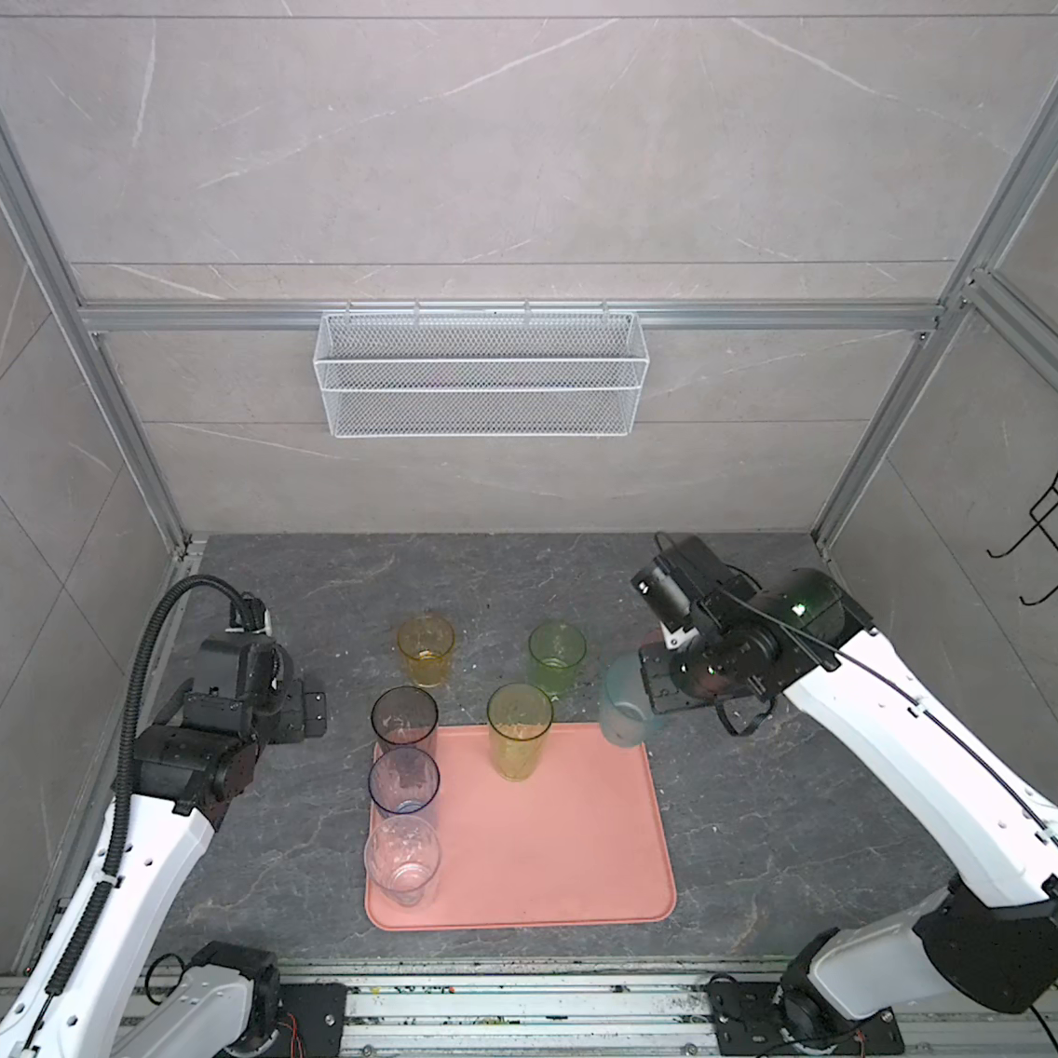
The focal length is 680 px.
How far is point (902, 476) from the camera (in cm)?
108.5
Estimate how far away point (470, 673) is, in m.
1.05
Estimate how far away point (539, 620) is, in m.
1.12
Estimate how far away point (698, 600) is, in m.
0.53
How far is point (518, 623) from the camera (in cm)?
111.3
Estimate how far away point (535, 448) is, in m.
1.14
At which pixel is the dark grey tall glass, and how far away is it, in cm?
(410, 714), 81.2 cm
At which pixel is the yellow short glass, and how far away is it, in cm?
(428, 661), 97.2 cm
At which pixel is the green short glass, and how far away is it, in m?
(554, 657), 1.044 m
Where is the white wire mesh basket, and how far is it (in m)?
(371, 386), 0.903 m
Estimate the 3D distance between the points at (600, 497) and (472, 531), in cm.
24.1
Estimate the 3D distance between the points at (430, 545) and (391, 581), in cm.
10.7
